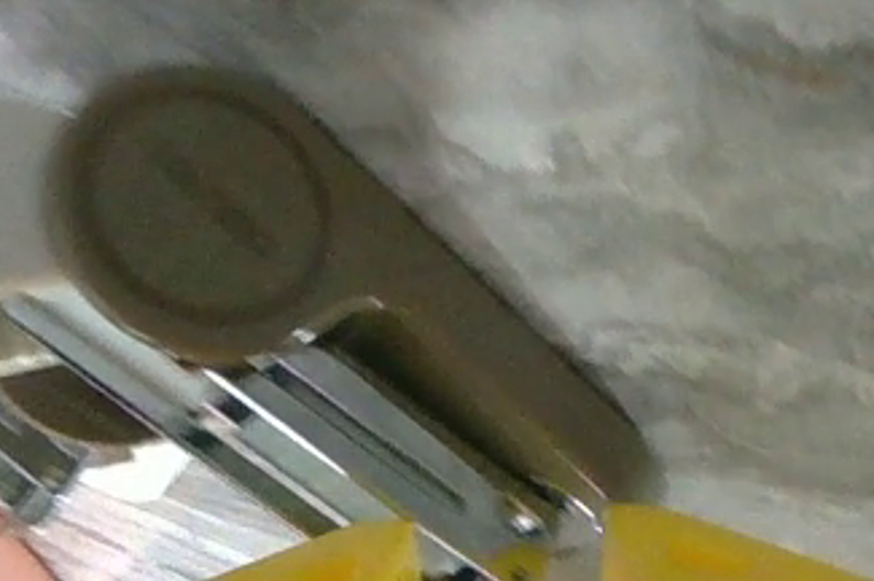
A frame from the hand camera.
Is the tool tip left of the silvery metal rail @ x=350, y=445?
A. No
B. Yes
A. No

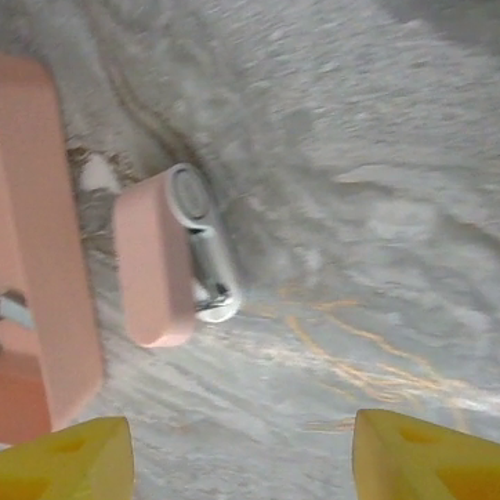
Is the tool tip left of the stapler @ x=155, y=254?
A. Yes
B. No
B. No

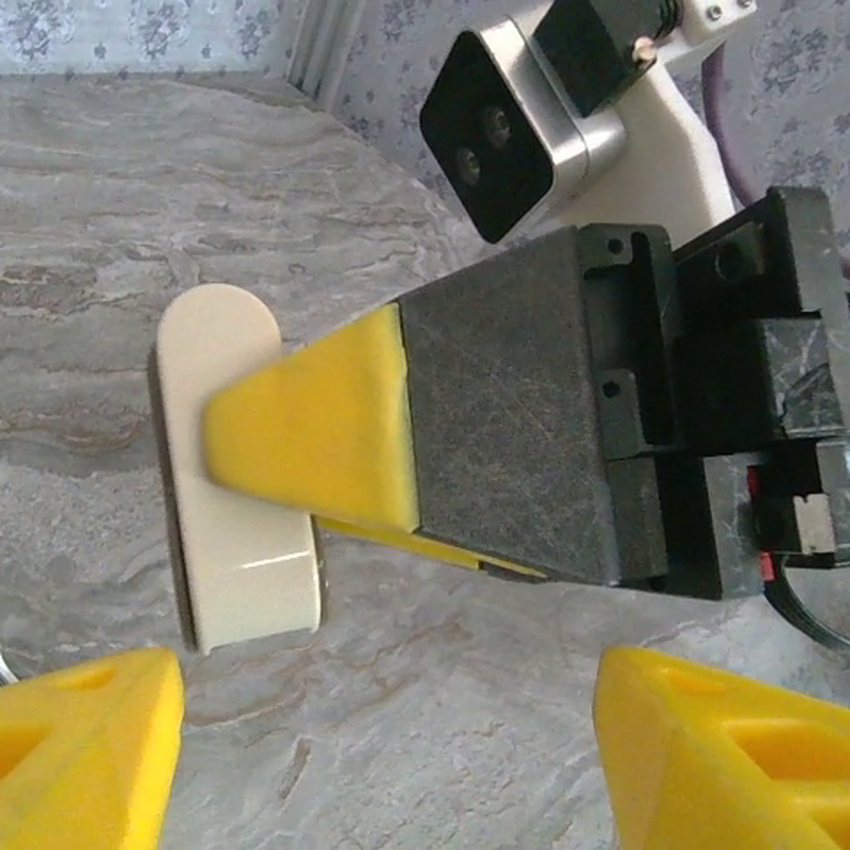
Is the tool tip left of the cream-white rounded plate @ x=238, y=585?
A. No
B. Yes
A. No

